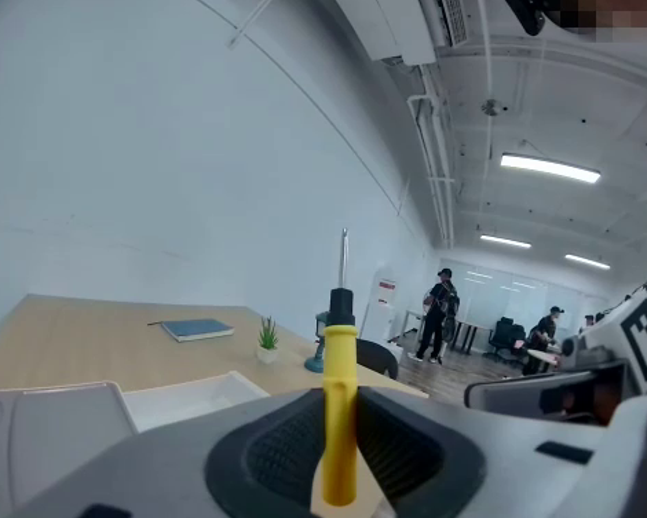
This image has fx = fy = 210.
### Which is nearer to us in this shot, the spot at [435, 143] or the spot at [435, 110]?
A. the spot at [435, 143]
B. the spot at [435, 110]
B. the spot at [435, 110]

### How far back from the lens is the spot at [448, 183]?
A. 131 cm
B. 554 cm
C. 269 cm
C. 269 cm

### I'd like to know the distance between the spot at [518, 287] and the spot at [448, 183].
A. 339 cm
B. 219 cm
A. 339 cm

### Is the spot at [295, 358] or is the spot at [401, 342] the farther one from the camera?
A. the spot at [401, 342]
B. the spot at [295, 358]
A. the spot at [401, 342]

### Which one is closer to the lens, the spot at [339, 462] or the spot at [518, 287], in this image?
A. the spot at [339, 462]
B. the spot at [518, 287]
A. the spot at [339, 462]

